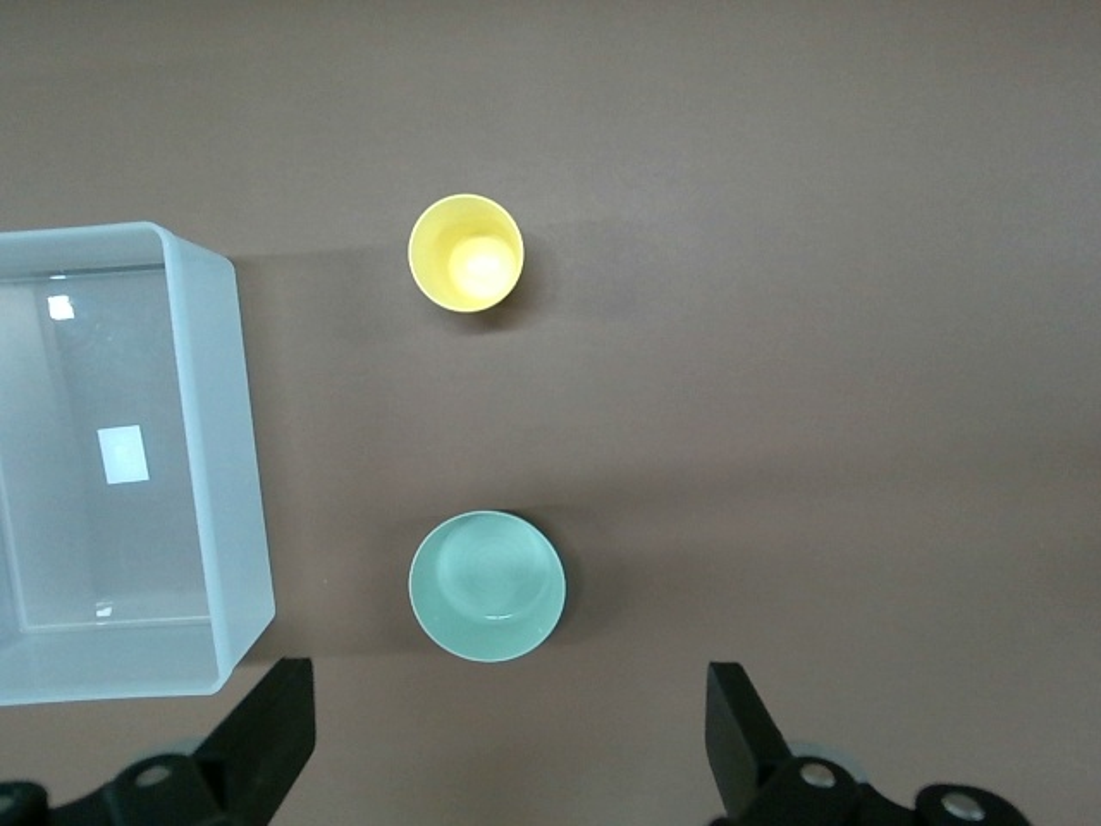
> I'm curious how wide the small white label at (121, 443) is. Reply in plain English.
The small white label at (121, 443) is approximately 1.4 in in width.
